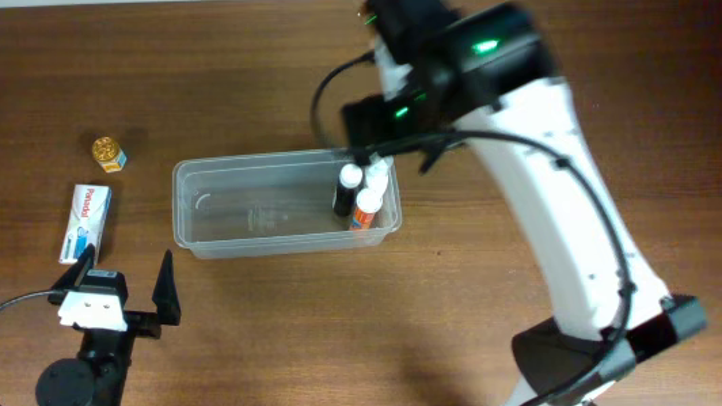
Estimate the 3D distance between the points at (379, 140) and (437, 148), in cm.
6.0
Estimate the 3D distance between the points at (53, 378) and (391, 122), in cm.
41.0
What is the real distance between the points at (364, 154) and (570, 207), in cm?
24.0
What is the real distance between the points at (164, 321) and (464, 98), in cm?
46.4
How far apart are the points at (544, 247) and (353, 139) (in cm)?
23.2
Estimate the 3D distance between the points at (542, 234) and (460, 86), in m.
0.121
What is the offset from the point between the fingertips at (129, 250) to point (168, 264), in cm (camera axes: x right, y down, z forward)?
5.1, 1.5, -1.1
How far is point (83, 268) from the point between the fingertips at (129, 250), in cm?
6.1
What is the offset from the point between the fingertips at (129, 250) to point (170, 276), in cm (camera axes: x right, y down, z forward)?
5.2, 3.0, -1.1
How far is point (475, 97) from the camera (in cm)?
43.0
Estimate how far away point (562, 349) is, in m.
0.439
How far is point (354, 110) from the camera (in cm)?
63.0
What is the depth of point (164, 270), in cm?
73.0
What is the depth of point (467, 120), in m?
0.461
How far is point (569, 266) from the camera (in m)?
0.429
